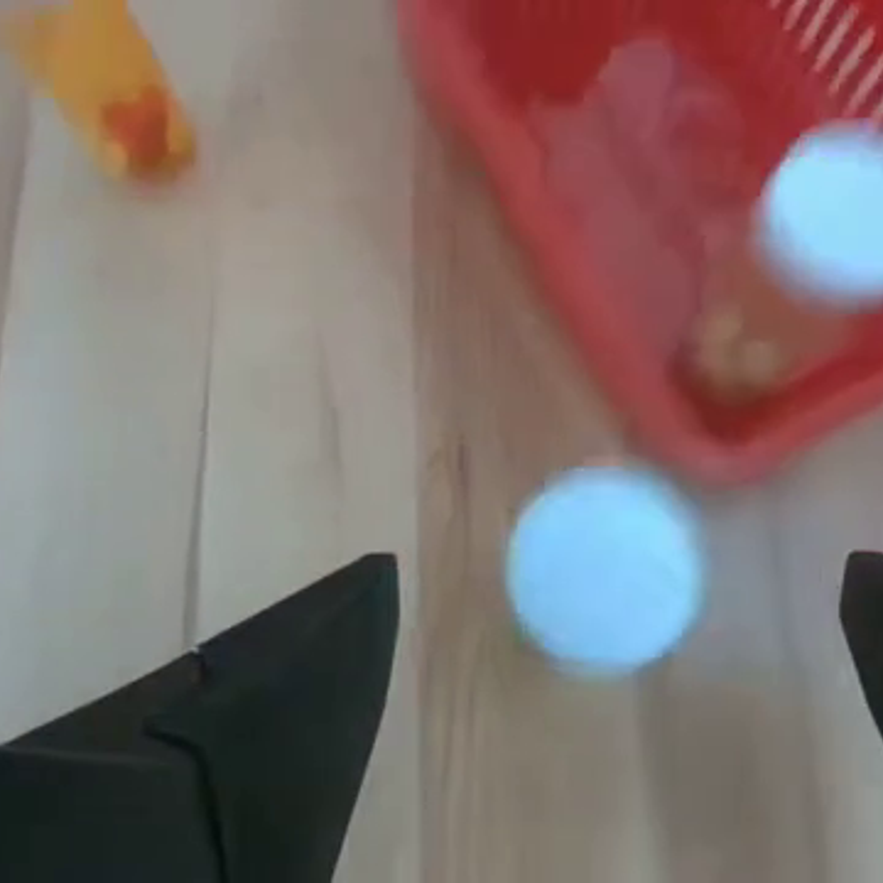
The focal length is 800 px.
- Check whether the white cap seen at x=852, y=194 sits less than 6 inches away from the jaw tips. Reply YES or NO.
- YES.
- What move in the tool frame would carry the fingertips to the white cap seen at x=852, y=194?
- Right by 1.4 inches; up by 1.9 inches; forward by 1.2 inches.
